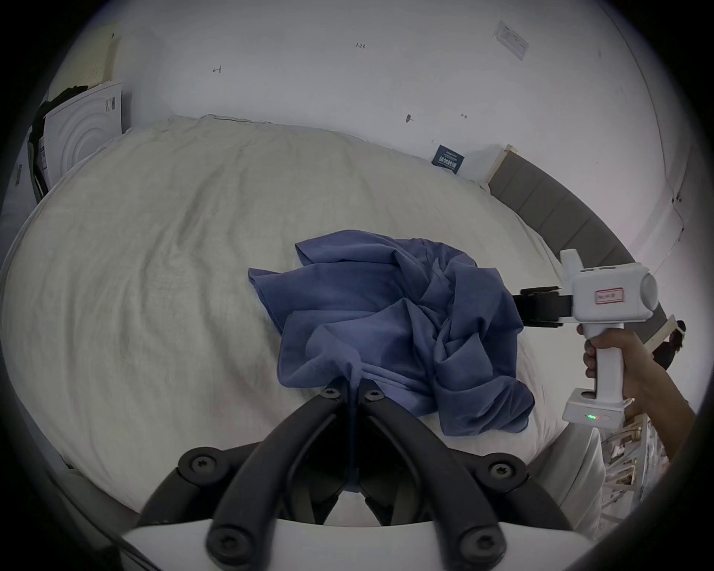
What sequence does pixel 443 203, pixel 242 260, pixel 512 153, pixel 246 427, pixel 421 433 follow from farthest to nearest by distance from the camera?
pixel 512 153 → pixel 443 203 → pixel 242 260 → pixel 246 427 → pixel 421 433

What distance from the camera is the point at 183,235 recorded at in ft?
0.634

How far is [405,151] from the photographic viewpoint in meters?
0.945

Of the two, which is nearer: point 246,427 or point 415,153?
point 246,427

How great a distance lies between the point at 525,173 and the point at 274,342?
3.994ft

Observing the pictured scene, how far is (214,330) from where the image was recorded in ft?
0.494

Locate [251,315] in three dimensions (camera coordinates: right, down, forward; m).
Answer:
(-0.093, 0.026, 0.172)

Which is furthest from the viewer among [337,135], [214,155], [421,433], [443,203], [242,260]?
[337,135]

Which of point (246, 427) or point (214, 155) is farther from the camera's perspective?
point (214, 155)

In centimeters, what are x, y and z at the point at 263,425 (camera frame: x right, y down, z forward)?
(-6.8, 10.0, 12.2)

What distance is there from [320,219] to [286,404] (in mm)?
238

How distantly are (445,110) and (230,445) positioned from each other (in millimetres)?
1306

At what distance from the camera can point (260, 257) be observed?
21.5cm

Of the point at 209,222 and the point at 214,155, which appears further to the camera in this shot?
the point at 214,155

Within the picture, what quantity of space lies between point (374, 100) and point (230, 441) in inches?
46.14

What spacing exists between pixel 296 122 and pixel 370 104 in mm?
359

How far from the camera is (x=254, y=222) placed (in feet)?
0.799

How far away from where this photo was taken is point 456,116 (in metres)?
0.781

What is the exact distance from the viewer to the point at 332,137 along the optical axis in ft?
2.238

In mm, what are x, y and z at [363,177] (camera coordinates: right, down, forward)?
(15, -246, 437)

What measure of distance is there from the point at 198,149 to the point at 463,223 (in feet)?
2.191

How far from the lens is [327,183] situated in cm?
36.5

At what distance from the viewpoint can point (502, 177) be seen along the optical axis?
872 mm
